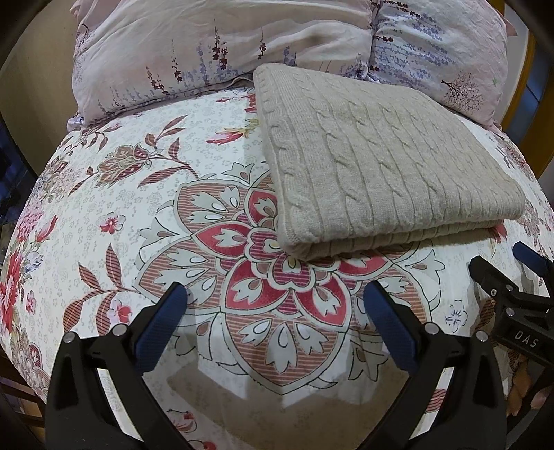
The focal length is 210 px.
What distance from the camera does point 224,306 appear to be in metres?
0.107

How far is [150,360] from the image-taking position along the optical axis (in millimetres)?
60

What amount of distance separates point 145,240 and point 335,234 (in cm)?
12.4

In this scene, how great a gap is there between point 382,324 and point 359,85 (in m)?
0.191

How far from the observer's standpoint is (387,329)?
76 millimetres

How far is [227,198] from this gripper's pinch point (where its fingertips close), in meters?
0.066

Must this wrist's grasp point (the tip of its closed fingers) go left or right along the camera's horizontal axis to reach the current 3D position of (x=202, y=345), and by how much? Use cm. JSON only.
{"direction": "left", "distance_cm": 3.9}

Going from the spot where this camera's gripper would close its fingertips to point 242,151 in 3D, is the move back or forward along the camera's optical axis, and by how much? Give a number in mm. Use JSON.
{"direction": "forward", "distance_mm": 45}

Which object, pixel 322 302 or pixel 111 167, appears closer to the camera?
pixel 322 302

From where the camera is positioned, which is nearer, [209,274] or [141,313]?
[141,313]

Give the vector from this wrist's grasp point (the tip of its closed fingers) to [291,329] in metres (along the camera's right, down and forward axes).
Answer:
(0.008, 0.019, -0.030)

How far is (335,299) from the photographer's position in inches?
4.25

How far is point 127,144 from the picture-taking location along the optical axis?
200 millimetres

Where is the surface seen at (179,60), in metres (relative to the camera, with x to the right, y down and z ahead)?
(-0.128, -0.219, 0.196)

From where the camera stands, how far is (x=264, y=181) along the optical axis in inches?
6.13

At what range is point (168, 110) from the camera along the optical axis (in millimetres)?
237

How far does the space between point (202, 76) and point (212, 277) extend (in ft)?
0.889

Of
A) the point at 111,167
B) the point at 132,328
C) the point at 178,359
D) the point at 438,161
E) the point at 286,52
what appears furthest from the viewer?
the point at 286,52

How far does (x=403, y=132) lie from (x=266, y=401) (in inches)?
7.31

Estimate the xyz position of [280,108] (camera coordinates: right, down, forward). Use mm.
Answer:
(3, -77, 125)

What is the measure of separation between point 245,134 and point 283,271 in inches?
5.48

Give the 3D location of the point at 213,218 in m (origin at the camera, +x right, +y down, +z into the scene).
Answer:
(-0.042, -0.004, 0.138)

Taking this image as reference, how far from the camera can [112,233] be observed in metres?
0.132

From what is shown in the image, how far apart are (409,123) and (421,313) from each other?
0.136 m

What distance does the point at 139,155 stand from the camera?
184mm

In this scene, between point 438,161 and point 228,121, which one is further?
point 228,121

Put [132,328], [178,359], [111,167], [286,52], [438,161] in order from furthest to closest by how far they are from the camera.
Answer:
[286,52]
[111,167]
[438,161]
[178,359]
[132,328]
